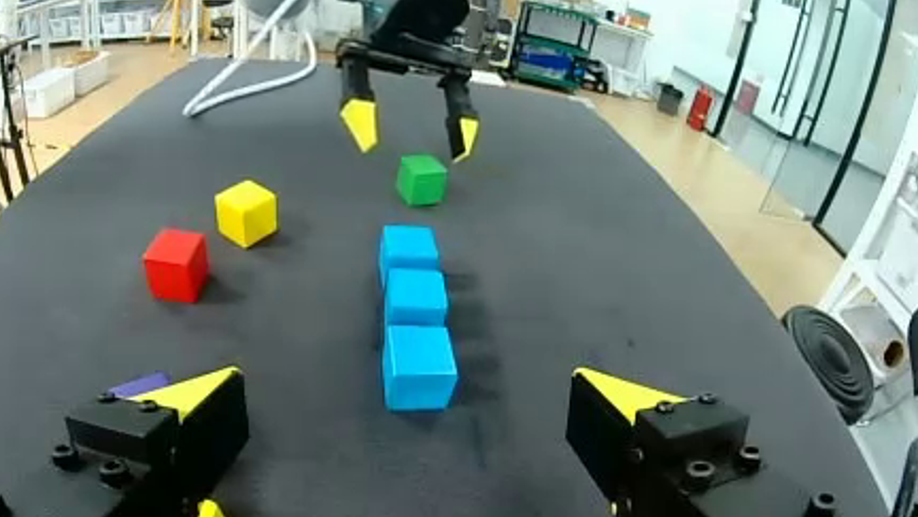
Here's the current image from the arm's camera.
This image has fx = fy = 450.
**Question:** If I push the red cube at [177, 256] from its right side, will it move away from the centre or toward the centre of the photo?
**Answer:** away from the centre

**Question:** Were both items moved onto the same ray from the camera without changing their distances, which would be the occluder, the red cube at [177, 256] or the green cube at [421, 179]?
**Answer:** the red cube

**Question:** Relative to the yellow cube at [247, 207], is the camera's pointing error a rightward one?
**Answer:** yes

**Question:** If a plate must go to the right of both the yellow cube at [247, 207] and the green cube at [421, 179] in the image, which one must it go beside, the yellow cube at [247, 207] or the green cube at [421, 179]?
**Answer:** the green cube

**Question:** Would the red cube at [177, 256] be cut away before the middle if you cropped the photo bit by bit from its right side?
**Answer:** no

